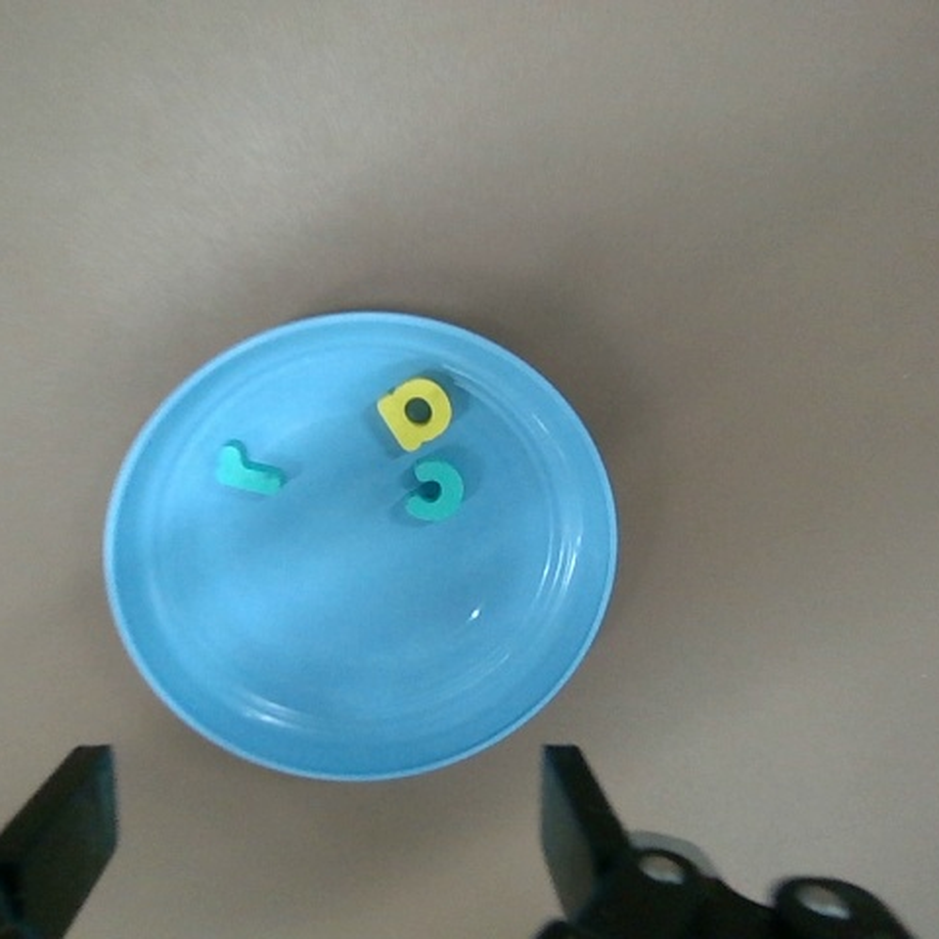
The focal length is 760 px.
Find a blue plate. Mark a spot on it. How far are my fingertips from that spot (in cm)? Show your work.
Where the fingertips would meet: at (330, 764), depth ≈ 16.4 cm
Blue plate: at (339, 634), depth ≈ 31.8 cm
Ahead = object depth - fingertip depth = 31.8 - 16.4 = 15.4 cm
Right of the fingertips ≈ -0.6 cm
Down from the fingertips ≈ 0.3 cm
Straight-line distance = √(ahead² + right² + down²) = √(15.4² + (-0.6)² + 0.3²) = 15.4 cm
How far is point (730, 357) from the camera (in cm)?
30.2
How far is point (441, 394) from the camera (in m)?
0.284
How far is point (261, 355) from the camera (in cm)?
27.0
